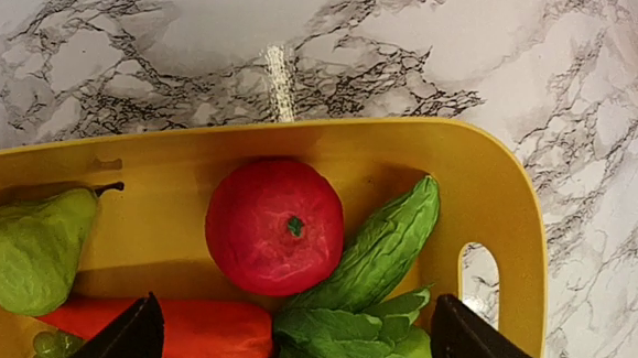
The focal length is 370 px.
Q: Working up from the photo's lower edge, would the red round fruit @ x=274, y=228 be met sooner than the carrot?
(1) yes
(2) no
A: 2
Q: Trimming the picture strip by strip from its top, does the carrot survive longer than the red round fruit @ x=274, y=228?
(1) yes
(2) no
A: 1
